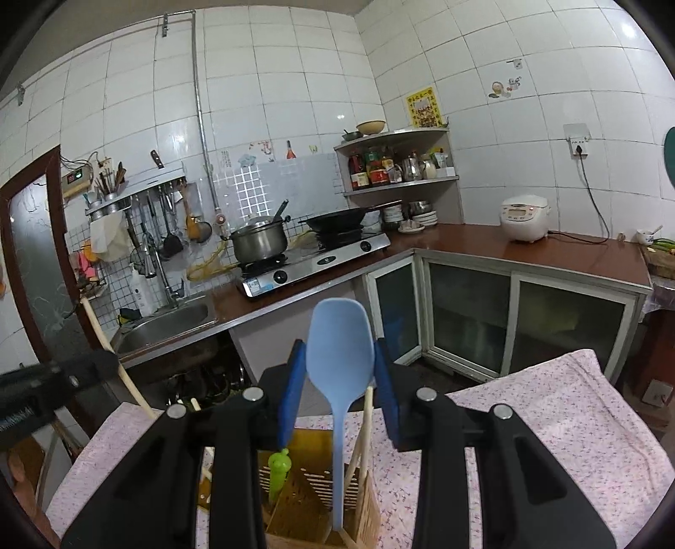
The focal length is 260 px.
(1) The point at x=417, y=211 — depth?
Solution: Approximately 166.0 centimeters.
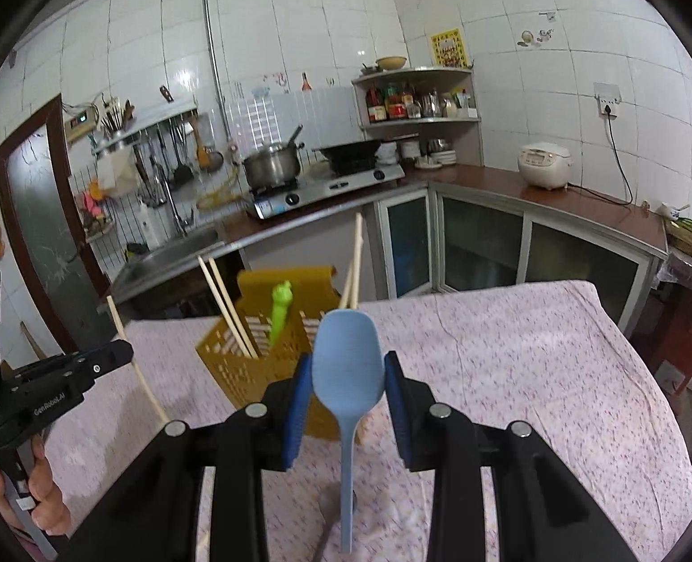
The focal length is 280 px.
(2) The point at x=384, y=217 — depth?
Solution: Approximately 119.6 centimeters.
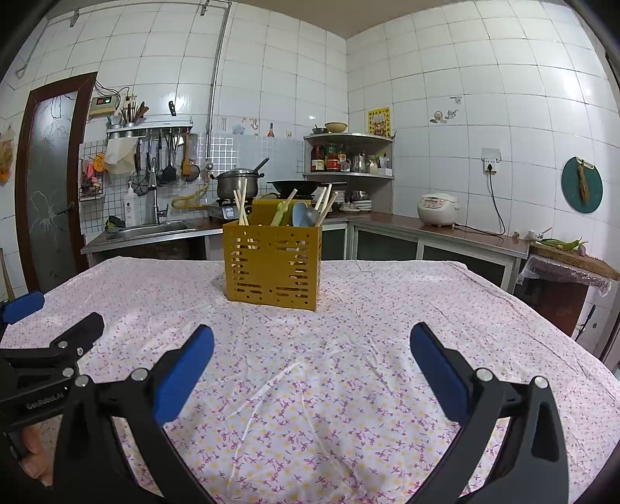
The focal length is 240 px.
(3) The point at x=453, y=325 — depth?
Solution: Approximately 30.8 centimeters.
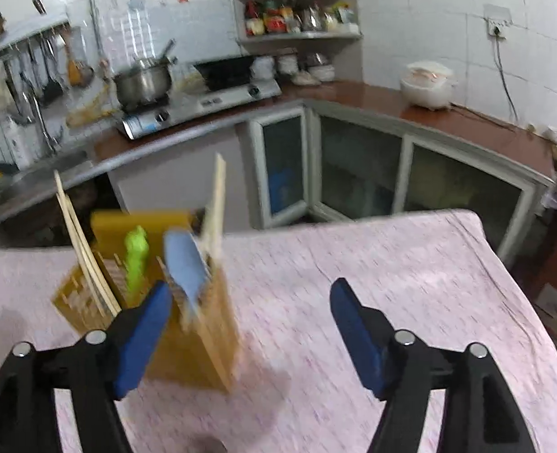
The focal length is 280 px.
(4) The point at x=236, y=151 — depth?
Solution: Approximately 118.5 centimeters.
